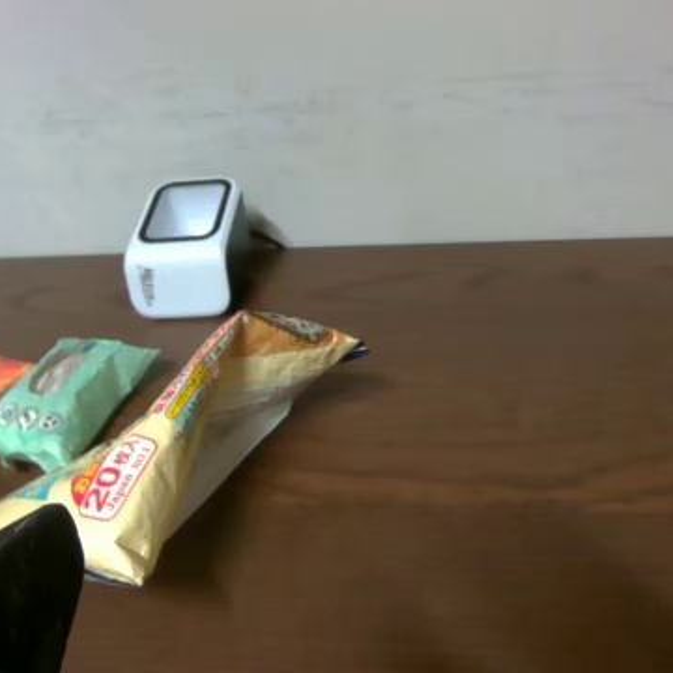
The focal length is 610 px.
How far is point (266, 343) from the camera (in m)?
0.333
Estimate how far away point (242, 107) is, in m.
0.571
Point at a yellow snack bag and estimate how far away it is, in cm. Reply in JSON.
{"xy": [141, 483], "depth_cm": 24.8}
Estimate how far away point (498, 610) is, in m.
0.263
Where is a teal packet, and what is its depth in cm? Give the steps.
Position in the image: (40, 427)
Edge pixels: (1, 459), (126, 344)
Apparent size = sqrt((126 - 1)^2 + (459 - 344)^2) = 170 px
Actual size ≈ 10.2 cm
Distance = focal length * actual size / apparent size = 610 * 10.2 / 170 = 36.6 cm
